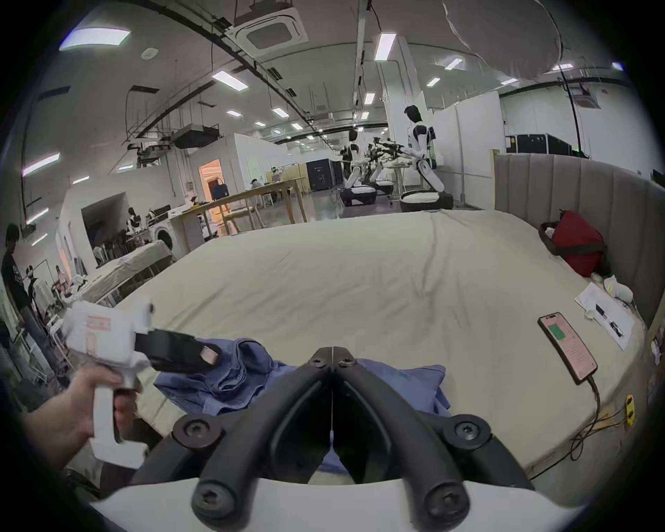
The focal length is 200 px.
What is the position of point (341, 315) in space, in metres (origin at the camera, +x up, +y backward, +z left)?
(-0.095, -0.372, -0.017)

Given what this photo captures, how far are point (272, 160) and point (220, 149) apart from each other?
7.684 ft

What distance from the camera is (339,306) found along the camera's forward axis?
0.399m

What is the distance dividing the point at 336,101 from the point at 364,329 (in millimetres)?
9160

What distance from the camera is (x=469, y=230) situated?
662 mm

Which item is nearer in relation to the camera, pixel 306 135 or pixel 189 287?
pixel 189 287

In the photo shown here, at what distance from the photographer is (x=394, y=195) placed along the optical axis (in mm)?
4176

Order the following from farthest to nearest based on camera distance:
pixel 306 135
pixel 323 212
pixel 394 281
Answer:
pixel 306 135 → pixel 323 212 → pixel 394 281

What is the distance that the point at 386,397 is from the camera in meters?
0.073

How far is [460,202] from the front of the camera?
276.0cm

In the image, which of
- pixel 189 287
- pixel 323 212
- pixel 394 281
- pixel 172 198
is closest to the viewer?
pixel 394 281

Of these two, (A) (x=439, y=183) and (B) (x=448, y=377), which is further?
(A) (x=439, y=183)

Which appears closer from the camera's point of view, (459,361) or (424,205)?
(459,361)

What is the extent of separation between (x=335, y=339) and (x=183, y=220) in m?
2.846

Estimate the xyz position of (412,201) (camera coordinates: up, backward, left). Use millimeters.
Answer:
(821, -2256, -1006)

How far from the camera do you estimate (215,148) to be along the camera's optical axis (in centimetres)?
559.0

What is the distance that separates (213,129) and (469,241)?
8076 millimetres

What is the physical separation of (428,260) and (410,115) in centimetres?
245.0

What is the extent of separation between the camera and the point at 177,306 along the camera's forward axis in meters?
0.486

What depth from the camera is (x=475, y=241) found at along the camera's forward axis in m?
0.561

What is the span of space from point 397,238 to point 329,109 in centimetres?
885.0

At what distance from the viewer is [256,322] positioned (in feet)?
1.267

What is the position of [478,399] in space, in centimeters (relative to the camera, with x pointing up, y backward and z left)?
(-17.2, -16.7, -18.7)
